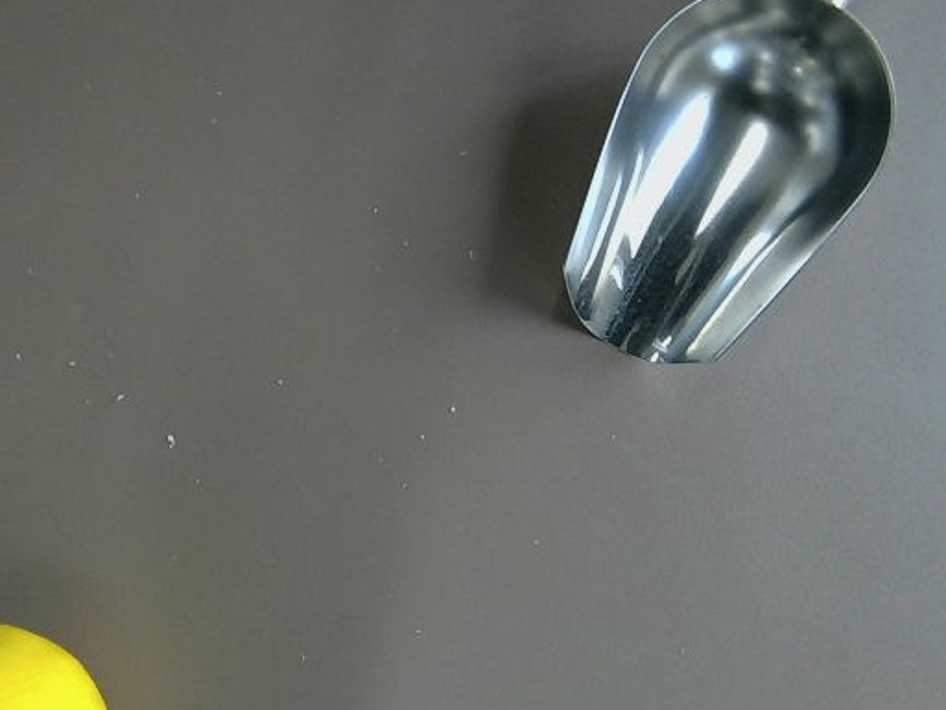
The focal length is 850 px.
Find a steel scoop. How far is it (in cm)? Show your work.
Pixel: (749, 131)
Opposite edges: (647, 49), (885, 137)
Size in the image = sqrt((885 - 647)^2 + (137 - 49)^2) = 254 px
True size: about 9.4 cm
Depth = focal length * true size / size in the image = 850 * 9.4 / 254 = 31.5 cm
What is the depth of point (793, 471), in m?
0.343
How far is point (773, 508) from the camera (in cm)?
34.1
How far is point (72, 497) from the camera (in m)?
0.342
